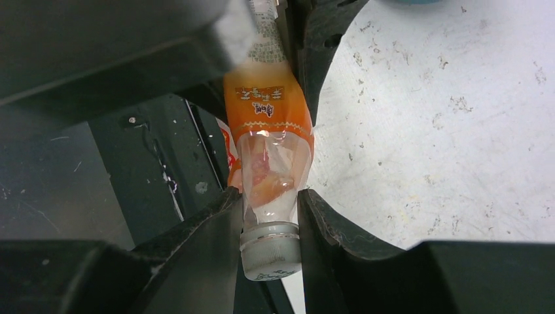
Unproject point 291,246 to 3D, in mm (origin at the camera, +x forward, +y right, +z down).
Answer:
(128, 7, 40)

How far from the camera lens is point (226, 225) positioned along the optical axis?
99mm

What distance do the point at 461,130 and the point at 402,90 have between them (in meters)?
0.107

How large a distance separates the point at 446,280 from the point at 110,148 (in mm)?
429

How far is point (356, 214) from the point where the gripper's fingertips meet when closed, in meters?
0.287

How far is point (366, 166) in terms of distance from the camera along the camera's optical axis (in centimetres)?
40.9

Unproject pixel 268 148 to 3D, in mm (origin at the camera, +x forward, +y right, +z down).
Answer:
(134, -4, -4)

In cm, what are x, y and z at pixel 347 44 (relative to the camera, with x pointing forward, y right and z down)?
(42.2, 10.8, -16.8)

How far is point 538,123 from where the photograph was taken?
43.3 centimetres

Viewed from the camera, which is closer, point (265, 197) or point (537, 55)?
point (265, 197)

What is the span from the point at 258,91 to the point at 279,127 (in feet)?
0.064

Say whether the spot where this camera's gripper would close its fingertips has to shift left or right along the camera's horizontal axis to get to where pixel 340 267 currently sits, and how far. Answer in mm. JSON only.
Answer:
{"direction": "right", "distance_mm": 17}

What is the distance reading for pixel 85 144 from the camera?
0.383m

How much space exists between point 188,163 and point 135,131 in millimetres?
85

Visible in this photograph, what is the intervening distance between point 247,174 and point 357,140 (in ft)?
1.012

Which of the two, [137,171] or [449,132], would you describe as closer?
[137,171]

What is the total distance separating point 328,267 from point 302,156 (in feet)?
0.254

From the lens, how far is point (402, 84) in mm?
423

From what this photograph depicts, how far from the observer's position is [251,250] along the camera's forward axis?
0.420 feet

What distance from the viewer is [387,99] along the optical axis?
420 mm

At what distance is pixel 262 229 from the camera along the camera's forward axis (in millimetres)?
130

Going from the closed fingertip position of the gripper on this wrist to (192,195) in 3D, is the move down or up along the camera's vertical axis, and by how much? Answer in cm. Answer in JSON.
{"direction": "down", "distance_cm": 3.5}

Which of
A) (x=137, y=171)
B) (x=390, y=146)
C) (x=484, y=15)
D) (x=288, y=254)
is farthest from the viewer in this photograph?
(x=484, y=15)

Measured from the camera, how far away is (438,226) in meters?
0.409

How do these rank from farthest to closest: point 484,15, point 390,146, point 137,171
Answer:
point 484,15 > point 390,146 > point 137,171

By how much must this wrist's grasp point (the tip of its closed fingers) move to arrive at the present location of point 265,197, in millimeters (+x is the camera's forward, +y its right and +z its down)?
(-15, -2, 1)
